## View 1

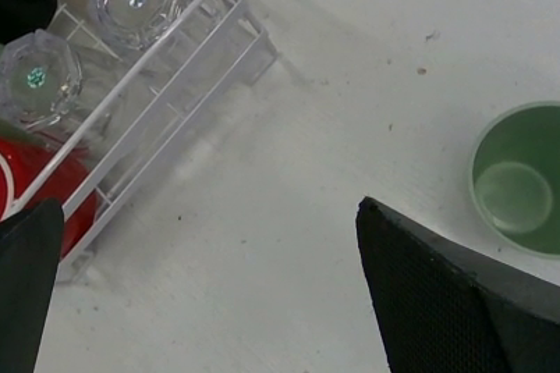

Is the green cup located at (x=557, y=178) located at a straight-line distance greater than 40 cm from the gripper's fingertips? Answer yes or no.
no
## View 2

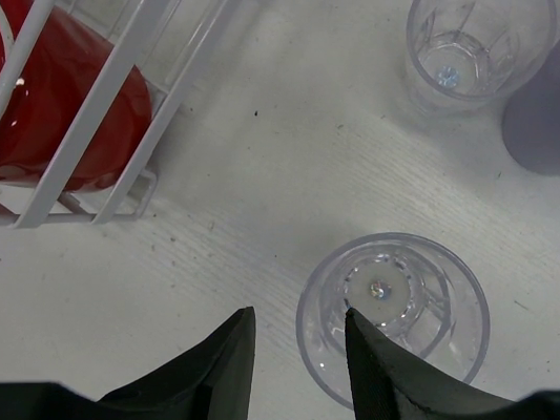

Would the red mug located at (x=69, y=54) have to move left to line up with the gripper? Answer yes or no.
no
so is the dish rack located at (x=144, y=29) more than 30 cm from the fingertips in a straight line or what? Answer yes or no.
no
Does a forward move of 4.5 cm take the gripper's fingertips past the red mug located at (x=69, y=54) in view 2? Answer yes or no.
no
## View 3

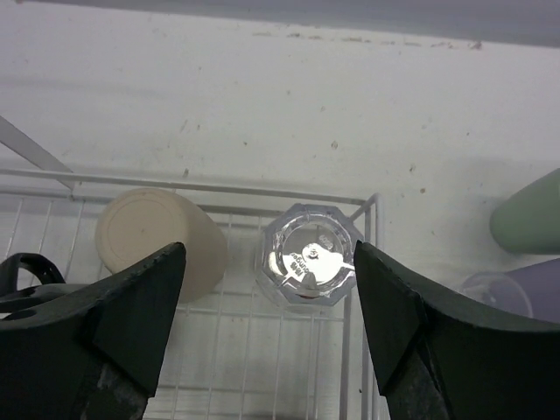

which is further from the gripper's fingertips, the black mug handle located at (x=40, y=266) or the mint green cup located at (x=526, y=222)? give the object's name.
the mint green cup
